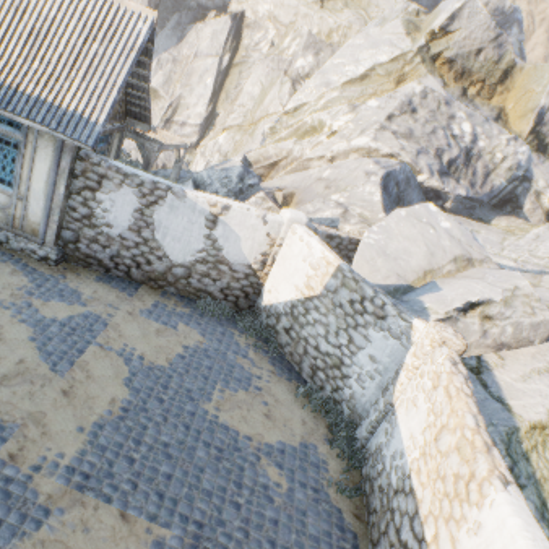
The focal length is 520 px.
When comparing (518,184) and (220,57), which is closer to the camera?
(518,184)

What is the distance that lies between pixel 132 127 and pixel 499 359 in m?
12.3

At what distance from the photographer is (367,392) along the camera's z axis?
1207 centimetres

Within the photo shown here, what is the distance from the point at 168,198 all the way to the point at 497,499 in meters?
10.5

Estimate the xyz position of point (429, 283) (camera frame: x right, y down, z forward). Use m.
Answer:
(3.78, 0.36, 14.16)

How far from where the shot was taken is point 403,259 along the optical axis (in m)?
15.4

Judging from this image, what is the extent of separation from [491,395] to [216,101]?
3611 cm

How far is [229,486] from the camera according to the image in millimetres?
8854

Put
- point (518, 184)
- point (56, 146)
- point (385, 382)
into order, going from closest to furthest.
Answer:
1. point (385, 382)
2. point (56, 146)
3. point (518, 184)

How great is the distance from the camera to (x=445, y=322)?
39.5ft

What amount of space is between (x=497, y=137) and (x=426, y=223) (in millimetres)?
12408

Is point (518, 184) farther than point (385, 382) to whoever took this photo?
Yes

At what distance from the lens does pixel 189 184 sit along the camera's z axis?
24.0 m

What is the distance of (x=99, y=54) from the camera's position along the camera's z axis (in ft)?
43.2

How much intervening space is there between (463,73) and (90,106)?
2547 centimetres

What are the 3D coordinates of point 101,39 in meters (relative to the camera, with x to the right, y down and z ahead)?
(-4.33, -5.65, 13.25)

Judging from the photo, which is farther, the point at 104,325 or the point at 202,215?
the point at 202,215

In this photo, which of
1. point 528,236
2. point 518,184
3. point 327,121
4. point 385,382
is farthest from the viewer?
point 518,184

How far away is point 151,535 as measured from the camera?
7172 millimetres

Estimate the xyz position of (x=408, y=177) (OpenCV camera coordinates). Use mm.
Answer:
(5040, -3573, 22696)

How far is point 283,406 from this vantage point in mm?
12007

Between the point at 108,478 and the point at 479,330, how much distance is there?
28.7 feet

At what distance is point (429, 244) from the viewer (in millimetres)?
15993
